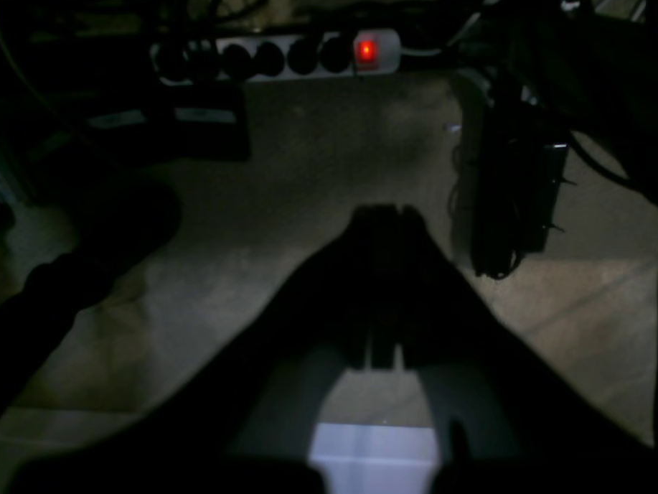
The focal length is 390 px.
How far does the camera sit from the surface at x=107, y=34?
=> 57.9 cm.
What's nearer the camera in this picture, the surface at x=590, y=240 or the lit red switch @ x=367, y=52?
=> Looks like the lit red switch @ x=367, y=52.
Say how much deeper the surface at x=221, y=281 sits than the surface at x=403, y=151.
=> My estimate is 22.8 cm.
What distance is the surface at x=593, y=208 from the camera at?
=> Roughly 67.3 cm from the viewpoint.
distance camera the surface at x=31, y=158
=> About 70.7 cm.
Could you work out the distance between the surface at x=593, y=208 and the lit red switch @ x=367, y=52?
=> Approximately 51.6 cm.
